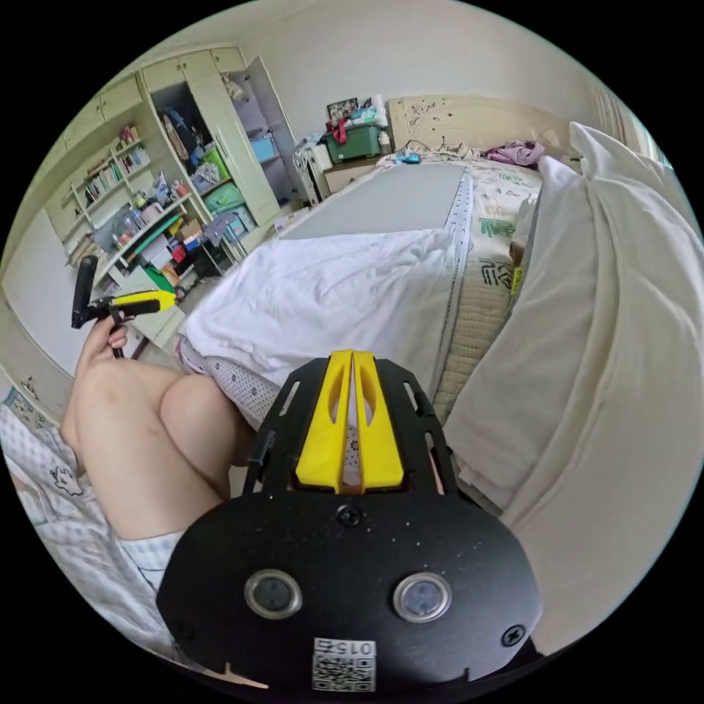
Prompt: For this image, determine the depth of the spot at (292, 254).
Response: around 444 millimeters

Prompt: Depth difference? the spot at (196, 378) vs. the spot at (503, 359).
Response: around 160 millimeters

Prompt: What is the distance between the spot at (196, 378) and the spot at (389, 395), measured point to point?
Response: around 326 millimeters

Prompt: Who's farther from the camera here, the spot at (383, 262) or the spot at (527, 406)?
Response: the spot at (383, 262)

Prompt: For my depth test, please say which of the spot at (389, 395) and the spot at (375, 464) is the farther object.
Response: the spot at (389, 395)

